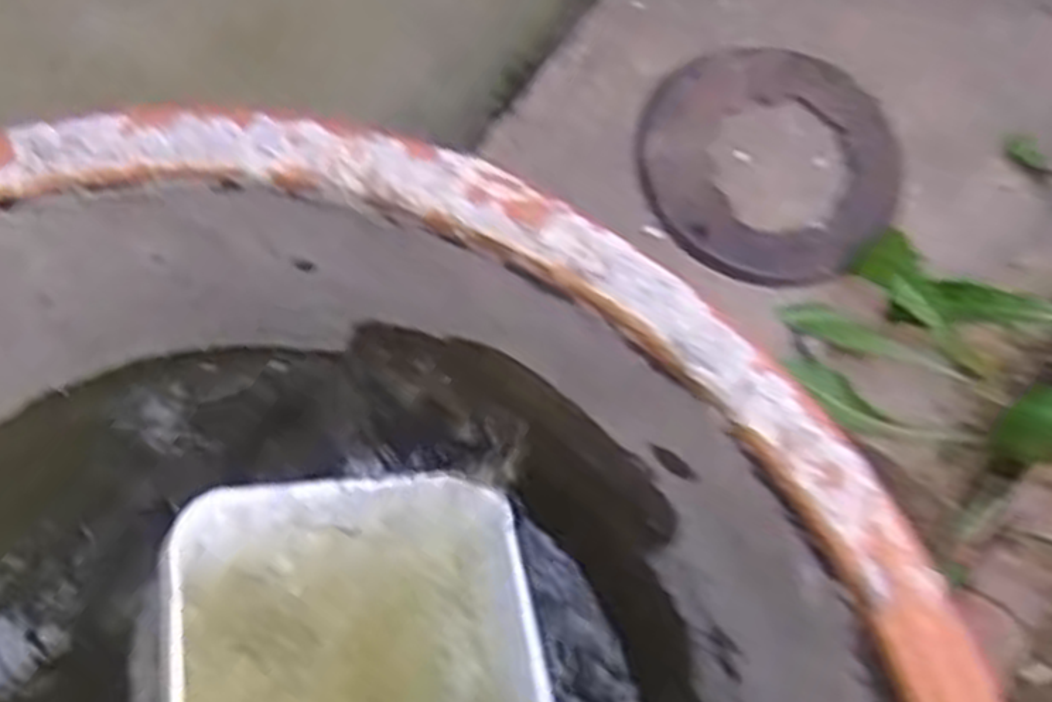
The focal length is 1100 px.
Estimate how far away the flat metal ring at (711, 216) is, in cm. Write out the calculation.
Edge pixels: (636, 167), (903, 167)
Physical size ≈ 23.2 cm
Size in the image = 903 - 636 = 267 px
Depth = focal length × physical size / size in the image = 1100 × 23.2 / 267 = 95.6 cm
